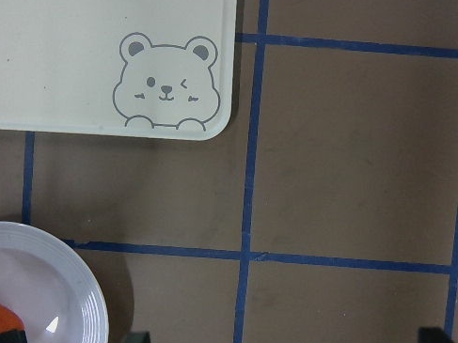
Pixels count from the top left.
### Left or right: which way must the jaws travel to line up with the plate at pixel column 9, row 264?
a. right
b. left
b.

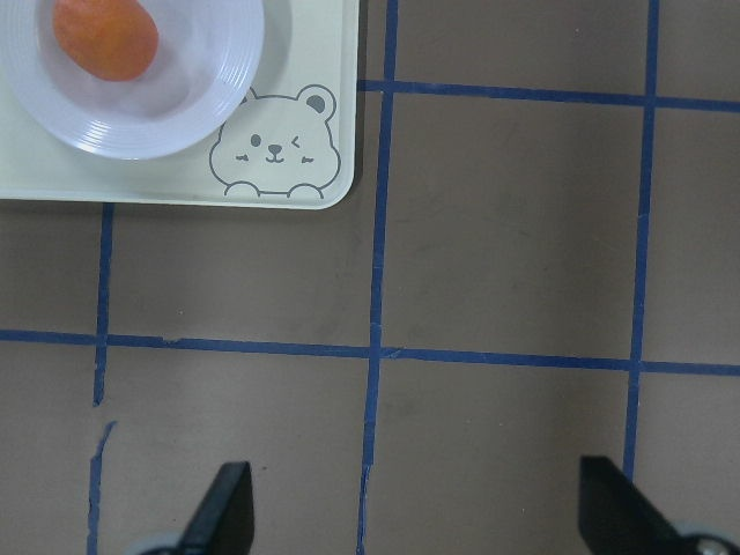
### Left or right: which way must the jaws travel to line up with the plate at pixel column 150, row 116?
a. left
b. right
a.

